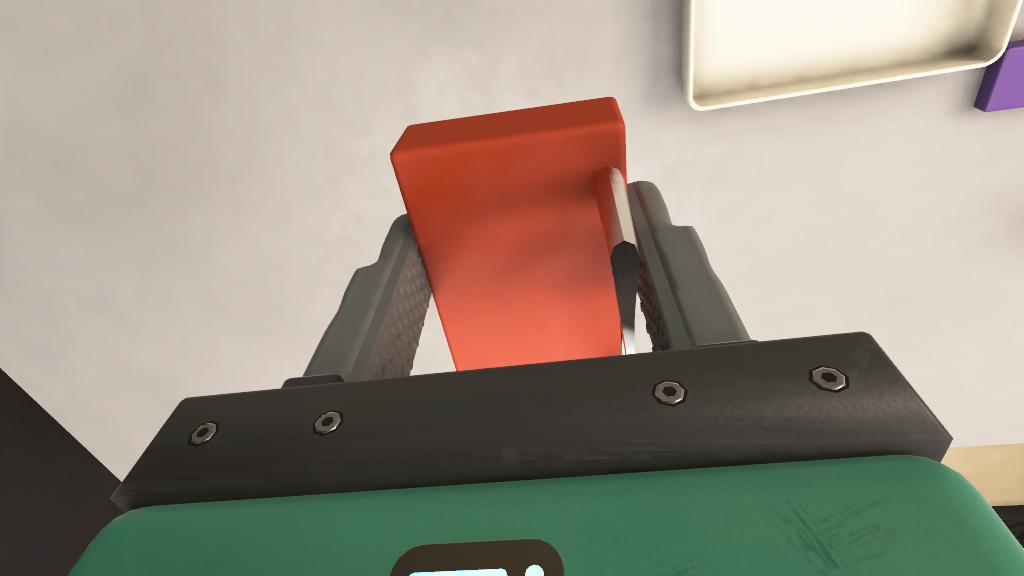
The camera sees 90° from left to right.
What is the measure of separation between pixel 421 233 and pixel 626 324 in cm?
6.4

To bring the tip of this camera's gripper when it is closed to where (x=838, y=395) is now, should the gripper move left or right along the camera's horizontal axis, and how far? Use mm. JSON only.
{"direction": "right", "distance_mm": 38}

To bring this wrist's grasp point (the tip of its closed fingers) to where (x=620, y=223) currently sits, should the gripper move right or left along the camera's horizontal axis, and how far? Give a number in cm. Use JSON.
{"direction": "right", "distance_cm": 1.8}

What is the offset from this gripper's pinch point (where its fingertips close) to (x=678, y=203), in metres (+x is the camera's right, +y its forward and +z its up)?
(0.125, 0.233, 0.046)

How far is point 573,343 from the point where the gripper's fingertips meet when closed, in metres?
0.041

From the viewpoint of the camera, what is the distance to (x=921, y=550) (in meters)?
0.049

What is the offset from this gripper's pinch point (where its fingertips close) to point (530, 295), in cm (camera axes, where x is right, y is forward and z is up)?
(0.1, -0.9, -2.2)

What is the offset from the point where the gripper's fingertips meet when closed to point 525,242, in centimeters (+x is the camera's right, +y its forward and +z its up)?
(0.0, -2.0, -0.7)

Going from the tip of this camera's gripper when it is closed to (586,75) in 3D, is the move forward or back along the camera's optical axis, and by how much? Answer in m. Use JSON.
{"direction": "forward", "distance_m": 0.181}

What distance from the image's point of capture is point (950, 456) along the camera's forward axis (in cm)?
199.2

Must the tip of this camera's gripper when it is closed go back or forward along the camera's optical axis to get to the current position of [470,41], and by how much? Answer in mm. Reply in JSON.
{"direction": "forward", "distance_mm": 173}

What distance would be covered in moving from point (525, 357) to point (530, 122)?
76mm

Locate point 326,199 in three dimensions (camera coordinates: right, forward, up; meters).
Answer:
(-0.150, 0.412, 0.071)

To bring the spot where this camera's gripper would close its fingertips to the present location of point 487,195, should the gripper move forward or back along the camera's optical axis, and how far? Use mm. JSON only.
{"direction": "back", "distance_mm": 28}

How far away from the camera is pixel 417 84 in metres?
0.355

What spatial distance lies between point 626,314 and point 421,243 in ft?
0.211

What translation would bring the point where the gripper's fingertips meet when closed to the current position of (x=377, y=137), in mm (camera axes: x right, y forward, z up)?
(-104, 216, 92)

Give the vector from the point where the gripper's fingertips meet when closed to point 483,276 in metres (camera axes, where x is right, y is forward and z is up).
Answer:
(-0.013, -0.012, -0.017)

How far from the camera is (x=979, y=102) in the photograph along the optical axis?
0.335 metres

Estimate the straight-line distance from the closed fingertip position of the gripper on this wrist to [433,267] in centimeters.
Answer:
3.3
